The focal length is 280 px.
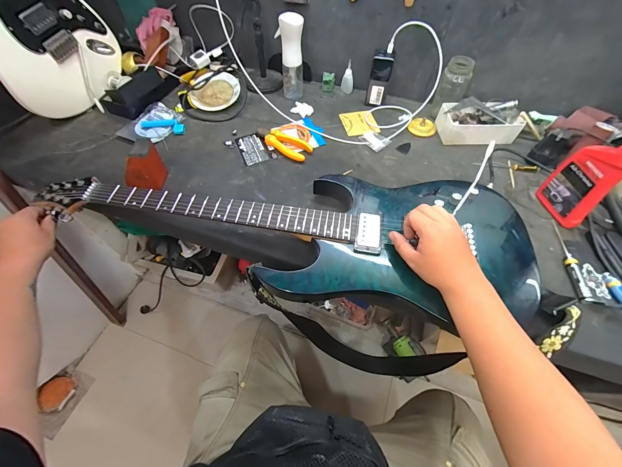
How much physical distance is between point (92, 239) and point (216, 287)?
19.44 inches

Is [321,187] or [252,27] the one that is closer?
[321,187]

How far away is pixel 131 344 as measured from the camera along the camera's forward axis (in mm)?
1183

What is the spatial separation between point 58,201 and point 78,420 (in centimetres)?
97.3

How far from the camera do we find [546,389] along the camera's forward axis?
303 millimetres

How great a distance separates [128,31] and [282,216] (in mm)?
963

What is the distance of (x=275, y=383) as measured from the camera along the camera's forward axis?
1.916 ft

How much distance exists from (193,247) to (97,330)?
543mm

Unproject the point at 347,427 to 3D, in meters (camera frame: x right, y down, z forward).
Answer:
(0.054, 0.293, 0.423)

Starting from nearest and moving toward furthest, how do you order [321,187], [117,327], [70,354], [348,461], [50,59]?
[348,461] < [321,187] < [50,59] < [70,354] < [117,327]

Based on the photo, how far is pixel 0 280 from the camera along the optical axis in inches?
17.50

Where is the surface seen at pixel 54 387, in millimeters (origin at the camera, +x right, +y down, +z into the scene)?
(-1000, 599, 1090)

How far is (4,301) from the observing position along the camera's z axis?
42.0cm

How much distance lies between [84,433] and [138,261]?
64.3 cm

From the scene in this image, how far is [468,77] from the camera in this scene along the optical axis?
26.30 inches

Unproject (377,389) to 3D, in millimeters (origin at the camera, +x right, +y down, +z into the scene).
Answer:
(253, 591, 1062)

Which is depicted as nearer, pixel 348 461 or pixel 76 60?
pixel 348 461

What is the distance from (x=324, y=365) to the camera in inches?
43.44

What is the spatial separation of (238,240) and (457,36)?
0.696 meters

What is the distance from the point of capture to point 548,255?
0.531 meters

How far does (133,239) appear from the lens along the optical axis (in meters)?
1.026

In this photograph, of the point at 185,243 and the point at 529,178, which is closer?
the point at 529,178

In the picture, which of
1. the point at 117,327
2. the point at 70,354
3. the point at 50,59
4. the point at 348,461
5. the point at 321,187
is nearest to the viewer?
the point at 348,461
